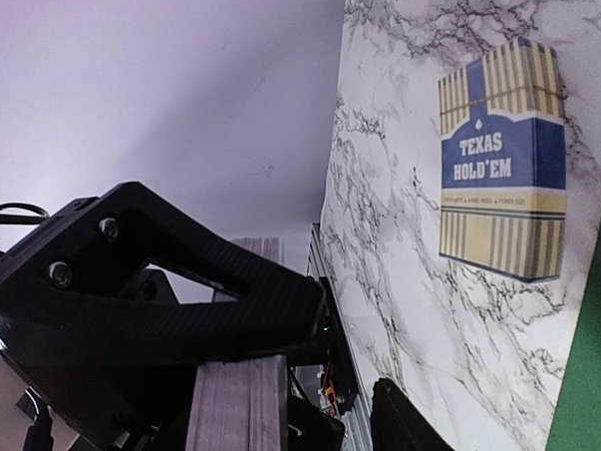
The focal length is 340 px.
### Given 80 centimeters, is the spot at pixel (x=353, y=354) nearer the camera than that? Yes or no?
Yes.

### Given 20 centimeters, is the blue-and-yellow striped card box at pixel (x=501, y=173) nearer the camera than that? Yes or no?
Yes.

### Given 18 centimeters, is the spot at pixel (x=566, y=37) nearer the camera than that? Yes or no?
Yes.

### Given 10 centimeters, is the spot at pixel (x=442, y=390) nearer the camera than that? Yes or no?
No.

